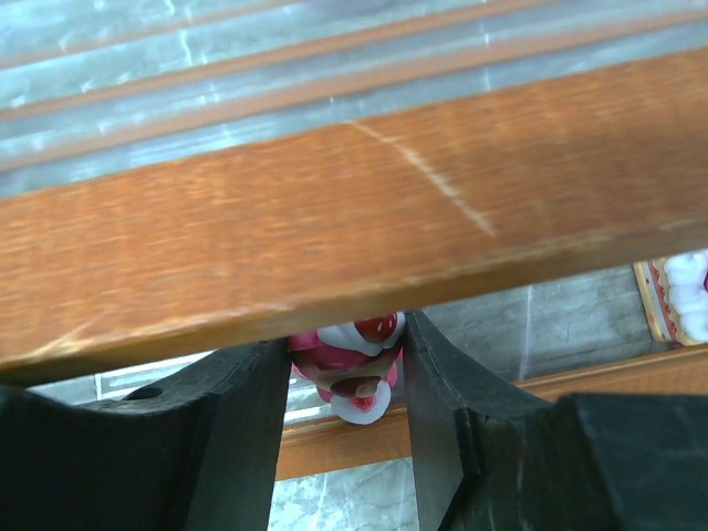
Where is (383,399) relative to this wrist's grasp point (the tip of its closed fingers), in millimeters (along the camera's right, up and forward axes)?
(13, -31, 8)

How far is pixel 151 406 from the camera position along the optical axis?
6.5 cm

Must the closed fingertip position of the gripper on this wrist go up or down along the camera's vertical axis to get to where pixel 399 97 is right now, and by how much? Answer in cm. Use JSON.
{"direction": "up", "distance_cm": 10.2}

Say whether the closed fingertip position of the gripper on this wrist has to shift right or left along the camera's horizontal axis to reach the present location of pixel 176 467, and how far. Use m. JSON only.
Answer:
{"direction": "left", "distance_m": 0.019}

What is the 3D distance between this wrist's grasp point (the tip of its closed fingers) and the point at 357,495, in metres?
0.085

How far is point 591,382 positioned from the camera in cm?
17.6

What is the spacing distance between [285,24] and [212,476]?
23.5 cm

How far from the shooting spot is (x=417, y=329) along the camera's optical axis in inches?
4.65

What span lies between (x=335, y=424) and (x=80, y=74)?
23.3cm

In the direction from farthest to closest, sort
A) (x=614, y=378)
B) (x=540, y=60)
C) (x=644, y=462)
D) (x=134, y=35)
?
(x=134, y=35)
(x=540, y=60)
(x=614, y=378)
(x=644, y=462)

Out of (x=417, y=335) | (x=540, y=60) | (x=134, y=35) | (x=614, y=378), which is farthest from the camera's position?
(x=134, y=35)

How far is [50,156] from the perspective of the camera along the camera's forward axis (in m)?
0.228

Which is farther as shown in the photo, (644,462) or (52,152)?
(52,152)

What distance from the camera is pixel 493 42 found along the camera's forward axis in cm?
22.2

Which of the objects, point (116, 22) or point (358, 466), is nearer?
point (358, 466)

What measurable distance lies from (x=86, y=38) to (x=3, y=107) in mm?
59

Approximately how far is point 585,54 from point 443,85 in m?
0.074

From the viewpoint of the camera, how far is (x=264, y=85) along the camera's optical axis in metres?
0.227

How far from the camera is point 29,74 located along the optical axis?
0.792 ft

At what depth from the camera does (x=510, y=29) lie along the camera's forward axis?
0.730 ft

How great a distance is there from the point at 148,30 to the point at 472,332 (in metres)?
0.240

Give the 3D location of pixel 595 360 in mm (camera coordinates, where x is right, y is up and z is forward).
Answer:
(100, -42, 186)

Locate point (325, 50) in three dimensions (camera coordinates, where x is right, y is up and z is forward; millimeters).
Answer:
(-19, 113, 228)

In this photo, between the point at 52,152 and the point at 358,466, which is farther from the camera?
the point at 52,152

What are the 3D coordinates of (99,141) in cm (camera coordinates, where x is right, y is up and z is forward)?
(-14.0, 6.5, 22.8)

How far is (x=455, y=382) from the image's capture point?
0.269 ft

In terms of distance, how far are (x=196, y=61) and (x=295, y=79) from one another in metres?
0.057
